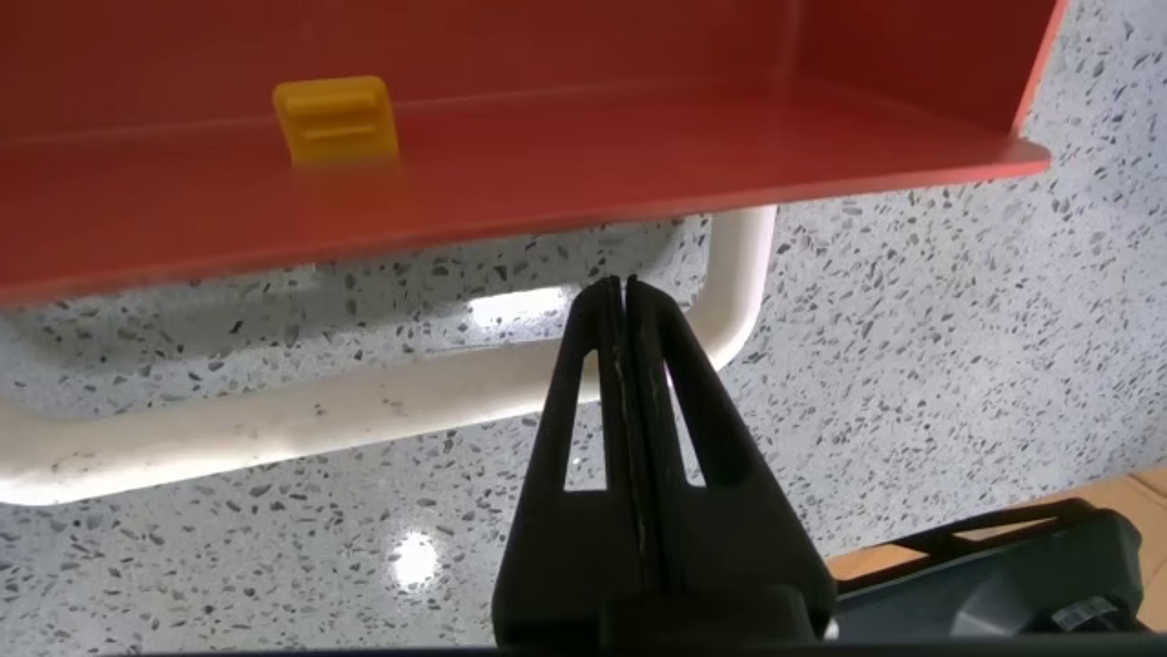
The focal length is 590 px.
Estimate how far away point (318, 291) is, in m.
0.131
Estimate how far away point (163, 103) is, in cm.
10.6
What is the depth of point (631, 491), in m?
0.079
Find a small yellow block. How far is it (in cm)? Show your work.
Position in the image: (336, 117)
Opposite edges: (331, 80), (340, 167)
Size in pixels = sqrt((340 - 331)^2 + (167 - 80)^2) = 87 px
Real size: about 1.3 cm
Depth = focal length * real size / size in pixels = 590 * 1.3 / 87 = 8.8 cm
